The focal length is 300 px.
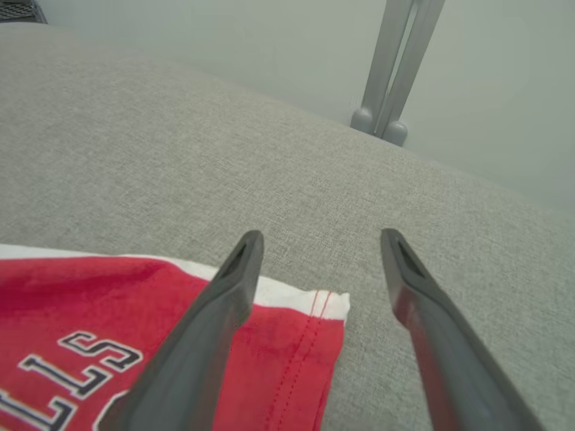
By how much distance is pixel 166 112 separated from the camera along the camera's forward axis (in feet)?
0.84

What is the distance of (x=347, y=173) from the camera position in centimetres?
22.4

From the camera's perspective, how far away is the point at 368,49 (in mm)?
466

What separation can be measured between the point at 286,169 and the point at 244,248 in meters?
0.13

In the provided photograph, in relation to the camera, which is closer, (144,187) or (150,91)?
(144,187)

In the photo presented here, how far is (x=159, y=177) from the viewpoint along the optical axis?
203 millimetres

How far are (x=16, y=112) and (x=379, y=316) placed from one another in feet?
1.01

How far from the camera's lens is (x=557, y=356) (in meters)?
0.14

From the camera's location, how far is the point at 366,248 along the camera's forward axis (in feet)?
0.58

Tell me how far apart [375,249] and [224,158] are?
125mm

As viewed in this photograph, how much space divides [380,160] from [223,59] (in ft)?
1.69

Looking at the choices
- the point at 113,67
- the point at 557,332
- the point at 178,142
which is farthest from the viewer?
the point at 113,67

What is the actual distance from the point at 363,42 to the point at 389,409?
0.50 m

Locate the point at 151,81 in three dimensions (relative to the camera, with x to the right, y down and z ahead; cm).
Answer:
(-13.1, -13.1, 29.6)

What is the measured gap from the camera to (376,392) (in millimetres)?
127

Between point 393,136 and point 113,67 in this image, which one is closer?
point 113,67

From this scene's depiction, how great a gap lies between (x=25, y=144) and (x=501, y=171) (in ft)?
1.99

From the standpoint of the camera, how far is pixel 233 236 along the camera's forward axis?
0.17 metres

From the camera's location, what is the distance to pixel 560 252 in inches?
7.47

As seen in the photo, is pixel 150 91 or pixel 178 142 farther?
pixel 150 91

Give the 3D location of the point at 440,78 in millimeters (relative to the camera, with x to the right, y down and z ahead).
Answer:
(236, -212, 438)

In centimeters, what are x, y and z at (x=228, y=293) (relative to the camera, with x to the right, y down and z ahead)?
(-1.6, 2.1, 8.2)

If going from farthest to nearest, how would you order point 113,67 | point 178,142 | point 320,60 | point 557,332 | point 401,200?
point 320,60
point 113,67
point 178,142
point 401,200
point 557,332
